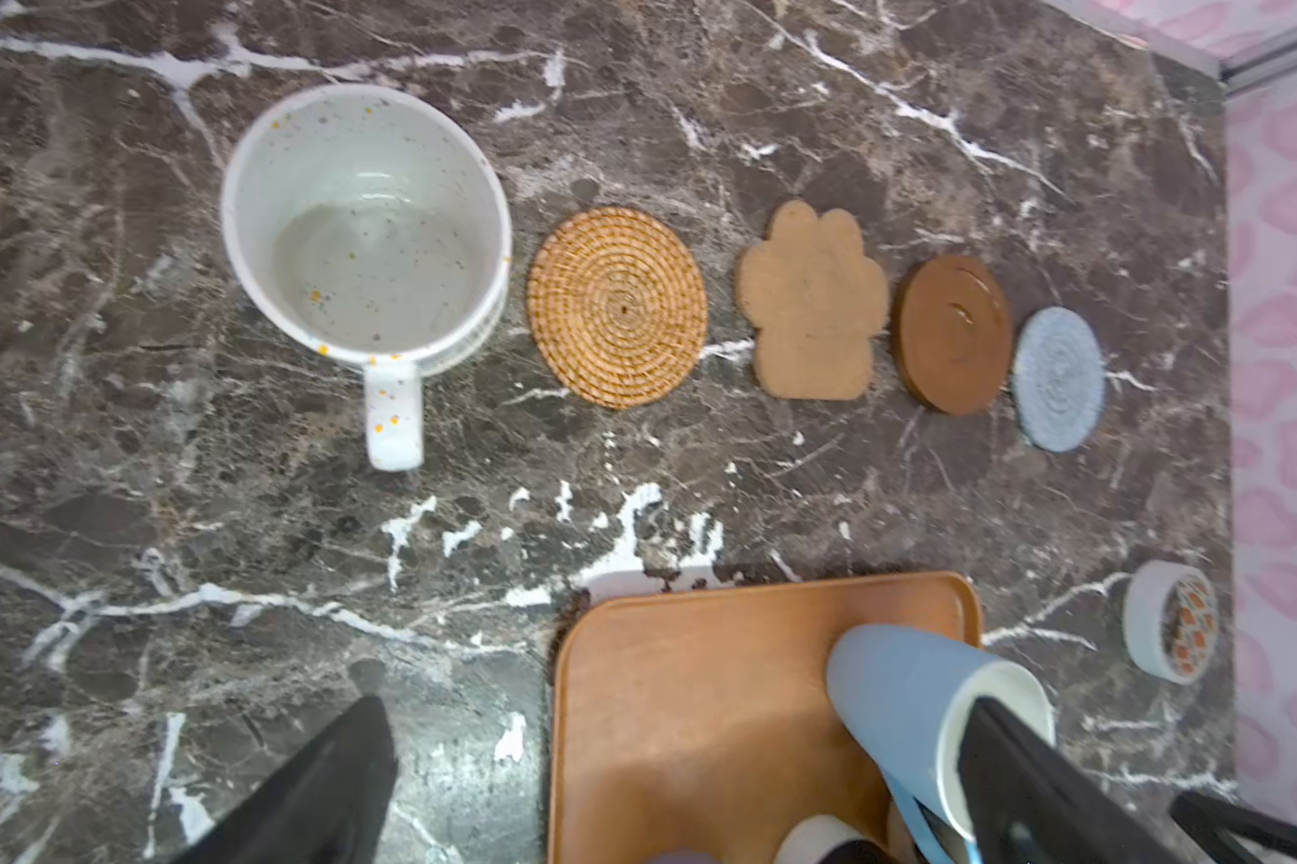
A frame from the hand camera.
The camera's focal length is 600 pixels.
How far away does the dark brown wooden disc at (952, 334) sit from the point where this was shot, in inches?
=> Roughly 17.1 in
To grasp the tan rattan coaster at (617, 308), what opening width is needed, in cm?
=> Roughly 10.6 cm
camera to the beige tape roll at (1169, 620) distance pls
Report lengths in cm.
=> Roughly 50.5 cm
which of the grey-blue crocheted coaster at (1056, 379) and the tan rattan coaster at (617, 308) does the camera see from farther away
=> The grey-blue crocheted coaster
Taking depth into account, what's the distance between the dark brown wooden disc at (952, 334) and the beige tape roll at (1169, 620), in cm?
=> Roughly 31.8 cm
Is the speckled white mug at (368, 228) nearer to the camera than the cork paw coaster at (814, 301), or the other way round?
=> The speckled white mug
